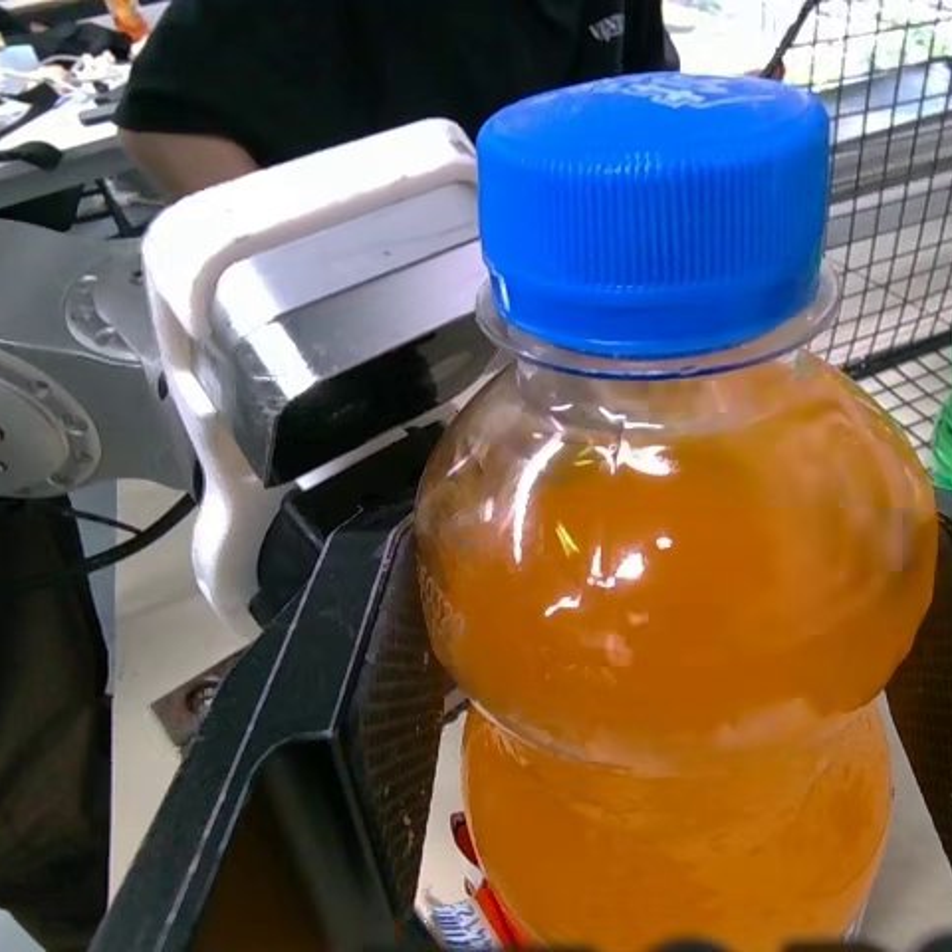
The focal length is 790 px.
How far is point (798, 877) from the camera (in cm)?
9.2
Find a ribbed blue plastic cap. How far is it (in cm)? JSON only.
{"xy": [657, 217], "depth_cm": 5.6}
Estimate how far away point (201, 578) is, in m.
0.149
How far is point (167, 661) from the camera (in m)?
0.276
